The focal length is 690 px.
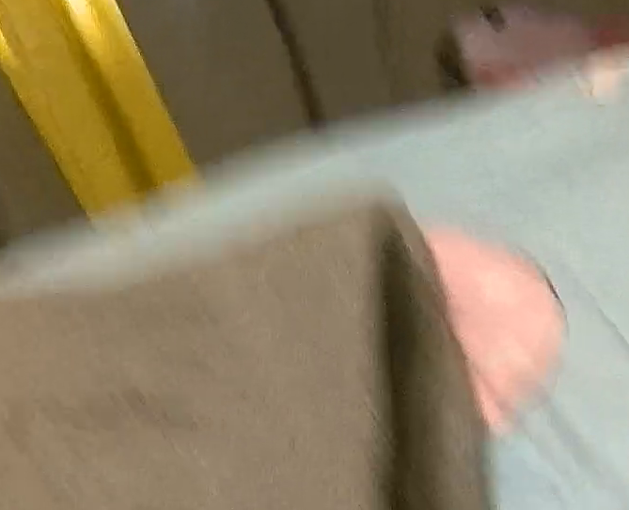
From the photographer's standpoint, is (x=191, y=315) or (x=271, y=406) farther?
(x=191, y=315)

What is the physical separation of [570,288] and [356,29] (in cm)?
99.5

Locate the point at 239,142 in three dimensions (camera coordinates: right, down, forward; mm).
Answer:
(-134, -205, 1243)

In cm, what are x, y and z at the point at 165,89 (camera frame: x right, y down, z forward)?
(-25.7, -29.4, 117.9)

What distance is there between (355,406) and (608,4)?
1343 mm

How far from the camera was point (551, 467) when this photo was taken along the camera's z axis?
25.3 cm

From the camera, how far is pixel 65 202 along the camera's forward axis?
1282mm

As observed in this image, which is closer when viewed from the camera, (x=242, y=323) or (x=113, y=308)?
(x=242, y=323)

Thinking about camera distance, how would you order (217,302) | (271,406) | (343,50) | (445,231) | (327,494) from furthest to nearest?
(343,50) > (445,231) > (217,302) > (271,406) > (327,494)

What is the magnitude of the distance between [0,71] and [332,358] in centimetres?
115.2

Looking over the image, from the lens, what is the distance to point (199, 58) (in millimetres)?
1164

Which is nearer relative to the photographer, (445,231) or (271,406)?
(271,406)

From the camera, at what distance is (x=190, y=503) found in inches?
7.58

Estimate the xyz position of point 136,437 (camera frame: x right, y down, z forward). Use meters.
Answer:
(-0.061, 0.061, 0.226)

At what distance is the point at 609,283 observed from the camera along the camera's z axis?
32.7 cm

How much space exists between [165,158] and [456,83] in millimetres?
563

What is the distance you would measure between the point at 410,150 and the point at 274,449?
1.168 ft

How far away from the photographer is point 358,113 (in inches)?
51.42

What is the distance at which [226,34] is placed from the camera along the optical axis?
1150 millimetres

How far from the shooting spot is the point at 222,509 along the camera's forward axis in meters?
0.184

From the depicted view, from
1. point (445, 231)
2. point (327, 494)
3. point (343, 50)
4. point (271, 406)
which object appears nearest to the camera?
point (327, 494)

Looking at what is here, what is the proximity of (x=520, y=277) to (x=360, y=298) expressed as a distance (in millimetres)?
162

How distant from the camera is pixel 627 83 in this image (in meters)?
0.501
